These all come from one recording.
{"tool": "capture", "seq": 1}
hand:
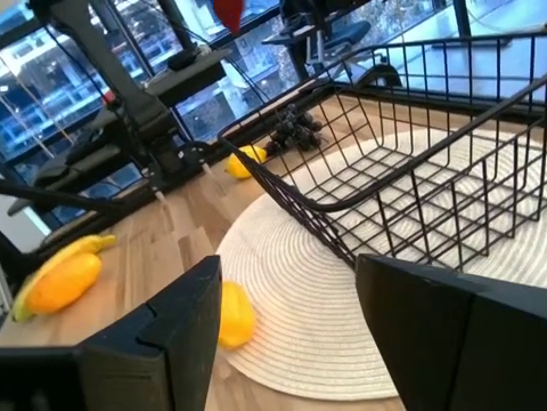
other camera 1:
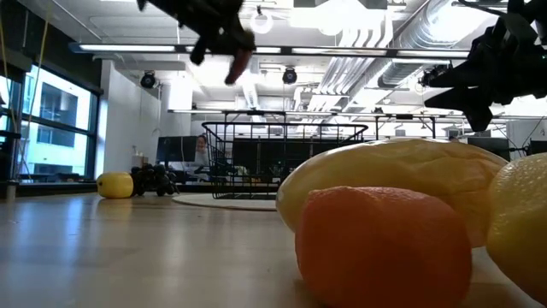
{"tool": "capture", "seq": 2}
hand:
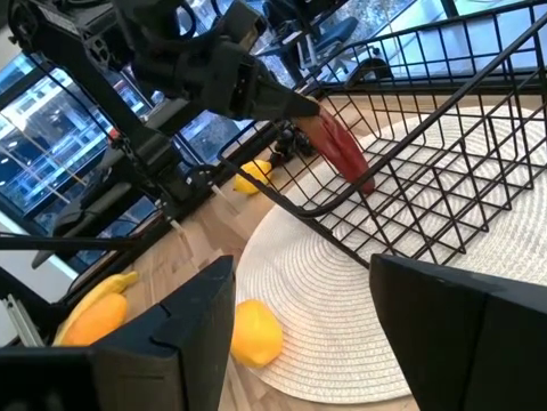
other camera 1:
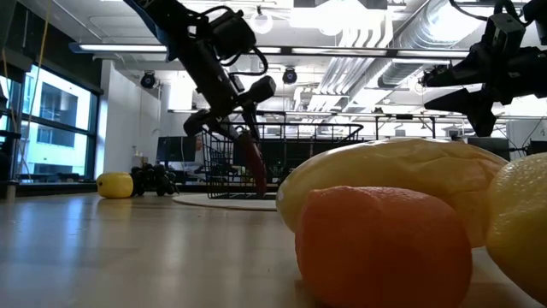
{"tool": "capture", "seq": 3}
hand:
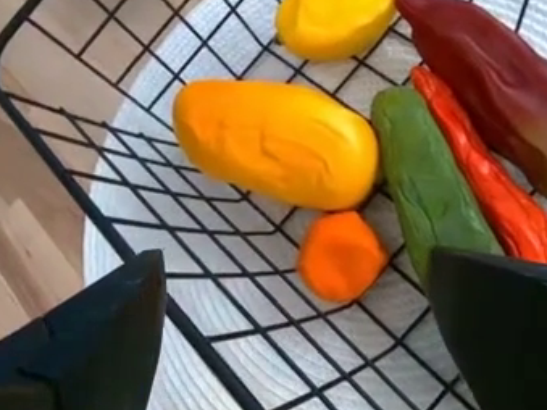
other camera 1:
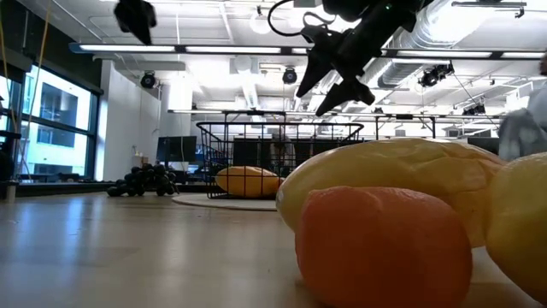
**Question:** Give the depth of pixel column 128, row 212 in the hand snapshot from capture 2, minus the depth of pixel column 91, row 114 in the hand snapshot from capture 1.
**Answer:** -1916 mm.

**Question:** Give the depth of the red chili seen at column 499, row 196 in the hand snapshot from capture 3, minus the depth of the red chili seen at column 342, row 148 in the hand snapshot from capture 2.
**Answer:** -168 mm.

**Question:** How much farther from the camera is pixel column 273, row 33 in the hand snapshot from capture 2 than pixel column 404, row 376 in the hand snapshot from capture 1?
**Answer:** 2669 mm.

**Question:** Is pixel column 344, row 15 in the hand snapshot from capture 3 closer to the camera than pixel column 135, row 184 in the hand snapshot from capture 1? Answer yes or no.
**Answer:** Yes.

